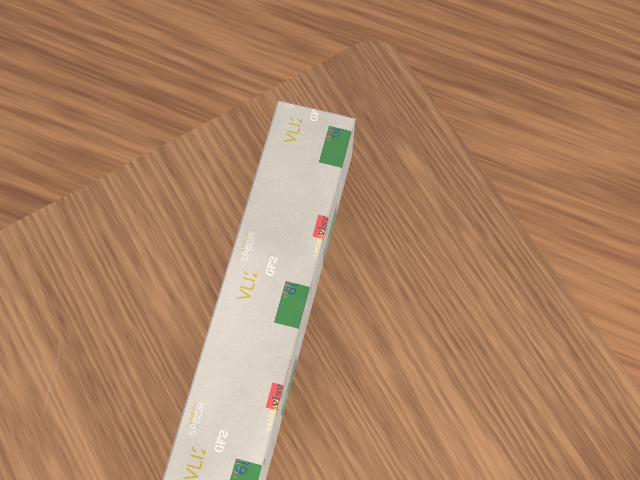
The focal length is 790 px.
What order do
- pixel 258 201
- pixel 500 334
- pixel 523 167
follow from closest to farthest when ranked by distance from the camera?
pixel 258 201 < pixel 500 334 < pixel 523 167

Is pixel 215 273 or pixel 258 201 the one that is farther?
pixel 215 273

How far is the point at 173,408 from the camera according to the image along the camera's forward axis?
0.382 m

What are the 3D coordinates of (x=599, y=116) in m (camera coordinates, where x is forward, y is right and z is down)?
(0.432, 0.154, -0.068)

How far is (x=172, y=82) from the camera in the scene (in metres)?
0.438

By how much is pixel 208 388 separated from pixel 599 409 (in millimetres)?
190

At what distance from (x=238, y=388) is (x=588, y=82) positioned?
259 mm

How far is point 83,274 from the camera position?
403 mm

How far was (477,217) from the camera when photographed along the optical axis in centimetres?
41.3

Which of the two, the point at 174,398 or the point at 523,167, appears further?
the point at 523,167

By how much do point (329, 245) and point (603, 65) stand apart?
188mm

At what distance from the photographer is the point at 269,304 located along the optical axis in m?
0.351

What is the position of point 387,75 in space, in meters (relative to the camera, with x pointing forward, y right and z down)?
(0.439, 0.038, -0.092)

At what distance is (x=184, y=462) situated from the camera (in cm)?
32.9

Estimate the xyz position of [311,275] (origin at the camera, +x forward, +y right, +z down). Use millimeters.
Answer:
(355, -4, 16)

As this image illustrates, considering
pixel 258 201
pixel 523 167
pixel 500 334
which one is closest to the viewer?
pixel 258 201

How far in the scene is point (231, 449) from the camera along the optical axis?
33.1 cm

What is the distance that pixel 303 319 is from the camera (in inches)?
14.25

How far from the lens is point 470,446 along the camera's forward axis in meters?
0.377

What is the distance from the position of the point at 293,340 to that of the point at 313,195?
0.069 m

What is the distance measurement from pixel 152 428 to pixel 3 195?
149 millimetres

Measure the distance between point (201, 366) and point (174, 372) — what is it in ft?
0.167
